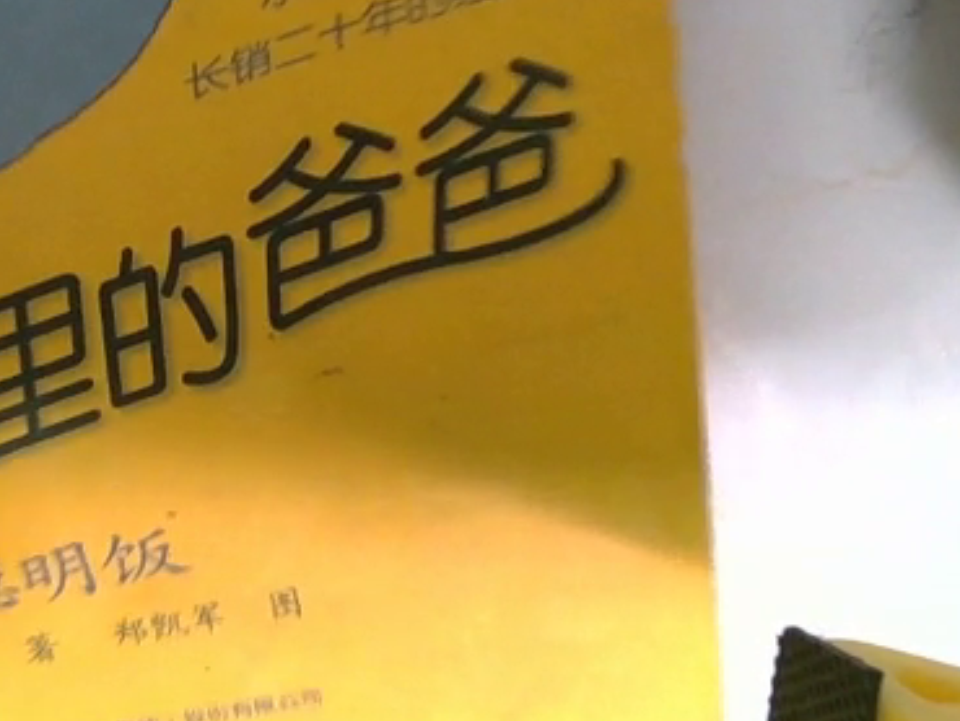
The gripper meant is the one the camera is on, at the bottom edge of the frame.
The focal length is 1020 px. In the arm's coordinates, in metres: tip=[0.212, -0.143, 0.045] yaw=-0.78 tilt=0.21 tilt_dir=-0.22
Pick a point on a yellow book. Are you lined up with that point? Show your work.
Yellow book: pixel (297, 343)
Spot straight below the gripper: (337, 597)
Error right in the image: about -0.003 m
Error up in the image: about 0.029 m
Image right, in the arm's axes = (cos(yaw), sin(yaw)) = (cos(-0.78), sin(-0.78)) = (0.711, -0.703)
Image up, in the arm's axes = (-sin(yaw), cos(yaw)) = (0.703, 0.711)
Move = error right * image right + error up * image up = -0.003 * (0.711, -0.703) + 0.029 * (0.703, 0.711) = (0.018, 0.023) m
Goal = tip + move = (0.212, -0.143) + (0.018, 0.023) = (0.230, -0.120) m
Length of the move = sqrt(0.018^2 + 0.023^2) = 0.029 m
Lined up (within 0.02 m)? 0.029 >= 0.02, so no
